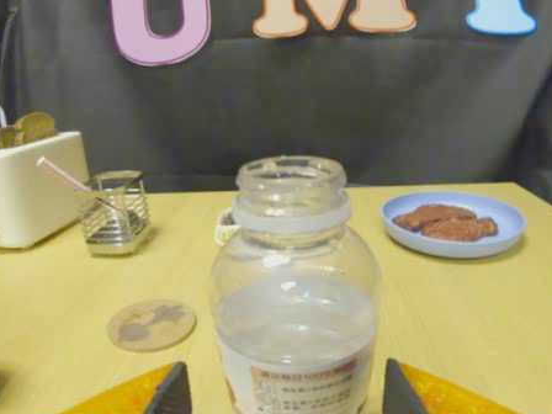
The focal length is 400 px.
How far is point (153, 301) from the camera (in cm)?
35.1
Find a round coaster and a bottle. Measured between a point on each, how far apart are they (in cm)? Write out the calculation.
Round coaster: at (150, 324), depth ≈ 31.3 cm
Bottle: at (293, 291), depth ≈ 12.0 cm
Offset across the image ≈ 14.8 cm
Depth offset = 31.3 - 12.0 = 19.3 cm
Total distance = sqrt(offset across the image^2 + depth offset^2) = sqrt(14.8^2 + 19.3^2) = 24.3 cm
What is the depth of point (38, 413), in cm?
20.2
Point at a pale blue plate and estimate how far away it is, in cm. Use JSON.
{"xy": [491, 207], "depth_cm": 50.5}
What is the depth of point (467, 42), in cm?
69.0
